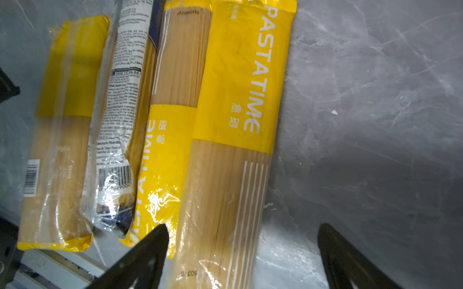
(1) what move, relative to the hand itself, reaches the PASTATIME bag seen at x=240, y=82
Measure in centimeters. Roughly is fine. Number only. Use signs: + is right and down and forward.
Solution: [0, -6, 10]
